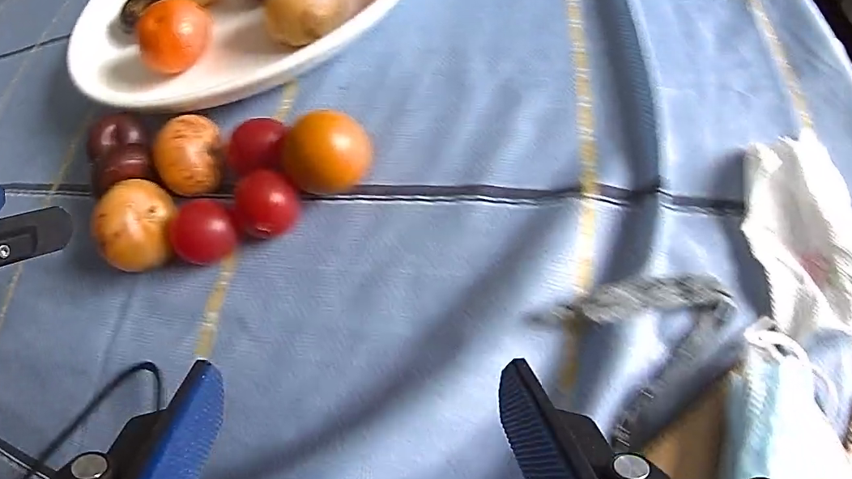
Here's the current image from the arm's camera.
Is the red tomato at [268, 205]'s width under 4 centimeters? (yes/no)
yes
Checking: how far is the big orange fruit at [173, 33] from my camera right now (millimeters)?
256 millimeters
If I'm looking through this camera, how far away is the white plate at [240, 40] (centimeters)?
28.8 centimeters
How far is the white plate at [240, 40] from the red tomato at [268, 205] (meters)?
0.140 meters
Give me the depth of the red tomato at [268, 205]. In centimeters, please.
20.9 centimeters
